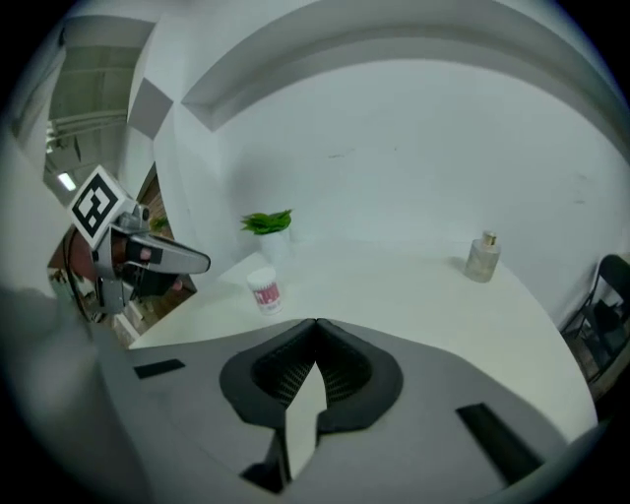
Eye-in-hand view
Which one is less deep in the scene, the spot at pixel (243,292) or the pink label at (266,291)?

the pink label at (266,291)

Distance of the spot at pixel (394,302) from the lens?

~24.3 centimeters

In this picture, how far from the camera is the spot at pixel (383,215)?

~43.3 centimeters

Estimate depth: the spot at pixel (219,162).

~58.6 centimeters

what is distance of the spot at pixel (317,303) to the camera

~27.6 centimeters

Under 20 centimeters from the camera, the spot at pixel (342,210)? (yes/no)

no

